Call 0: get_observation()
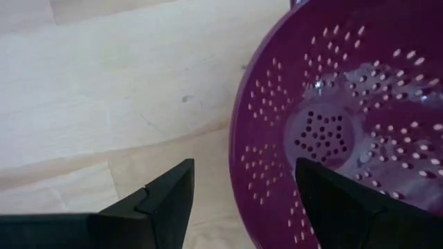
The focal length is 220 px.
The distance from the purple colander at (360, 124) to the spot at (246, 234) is 4.4 inches.
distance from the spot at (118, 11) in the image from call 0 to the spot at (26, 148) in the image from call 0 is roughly 4.2 inches
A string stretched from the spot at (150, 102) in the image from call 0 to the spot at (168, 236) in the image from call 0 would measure 3.9 inches.
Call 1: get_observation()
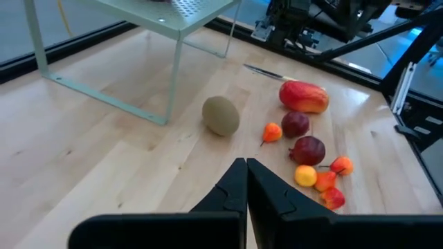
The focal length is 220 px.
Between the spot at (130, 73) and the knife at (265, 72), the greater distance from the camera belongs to the knife at (265, 72).
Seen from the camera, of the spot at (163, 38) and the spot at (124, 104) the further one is the spot at (163, 38).
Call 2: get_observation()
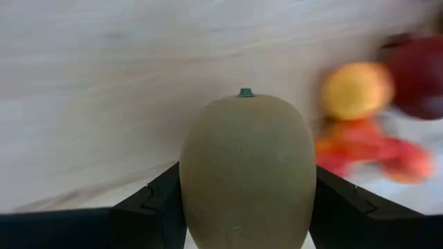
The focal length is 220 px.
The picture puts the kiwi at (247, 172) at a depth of 2.7 inches.
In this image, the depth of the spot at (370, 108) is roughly 4.6 inches.
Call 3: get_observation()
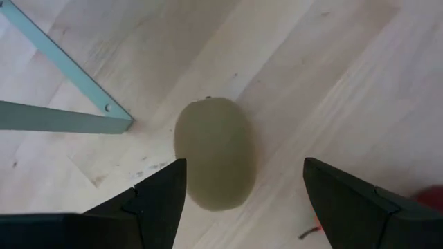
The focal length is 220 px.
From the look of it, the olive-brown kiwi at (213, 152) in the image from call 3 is 6.0 inches from the camera.
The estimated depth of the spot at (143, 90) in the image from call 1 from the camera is 15.9 inches.
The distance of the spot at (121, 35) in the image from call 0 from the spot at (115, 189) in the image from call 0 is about 4.1 inches.
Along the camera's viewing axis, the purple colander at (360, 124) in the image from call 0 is 6.0 inches out.
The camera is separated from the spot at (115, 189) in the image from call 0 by 5.9 inches.
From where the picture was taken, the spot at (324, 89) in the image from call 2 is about 4.9 inches away.
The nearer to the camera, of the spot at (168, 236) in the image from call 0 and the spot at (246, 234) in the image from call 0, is the spot at (168, 236) in the image from call 0.
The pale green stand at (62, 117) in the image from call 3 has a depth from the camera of 4.8 inches.
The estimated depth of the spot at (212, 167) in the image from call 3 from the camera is 5.9 inches.
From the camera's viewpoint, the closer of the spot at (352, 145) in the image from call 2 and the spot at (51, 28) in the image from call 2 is the spot at (51, 28) in the image from call 2.
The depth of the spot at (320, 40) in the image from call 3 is 6.1 inches.
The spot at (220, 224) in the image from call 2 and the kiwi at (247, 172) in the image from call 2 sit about 0.7 inches from each other.
